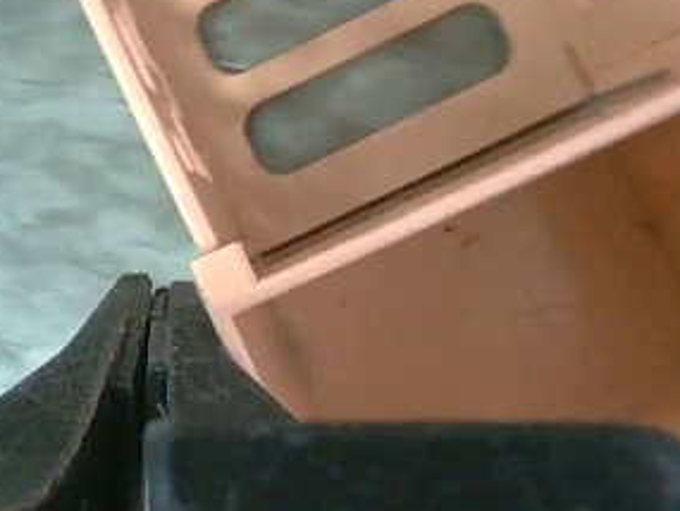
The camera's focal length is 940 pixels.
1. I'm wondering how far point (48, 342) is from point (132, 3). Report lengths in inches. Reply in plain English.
Just about 3.0 inches.
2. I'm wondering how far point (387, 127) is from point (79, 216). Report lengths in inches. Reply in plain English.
Just about 2.7 inches.
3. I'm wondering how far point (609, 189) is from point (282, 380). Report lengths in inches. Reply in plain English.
Just about 3.1 inches.
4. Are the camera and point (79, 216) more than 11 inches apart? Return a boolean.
False
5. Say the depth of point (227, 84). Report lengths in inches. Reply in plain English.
Around 7.8 inches.
